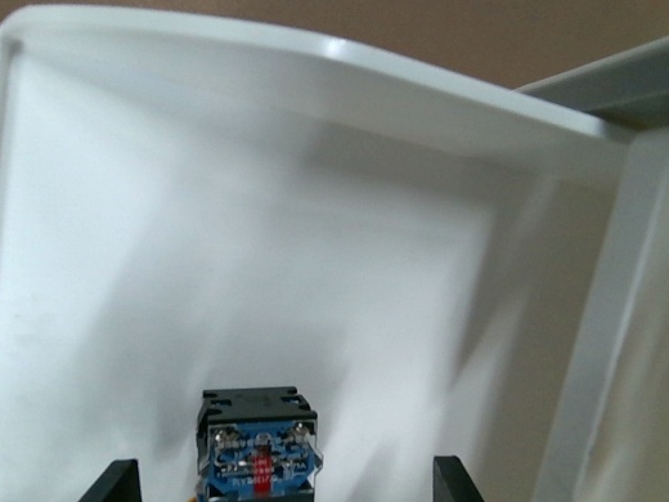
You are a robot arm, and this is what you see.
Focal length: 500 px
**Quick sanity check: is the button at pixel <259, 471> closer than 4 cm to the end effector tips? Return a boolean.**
True

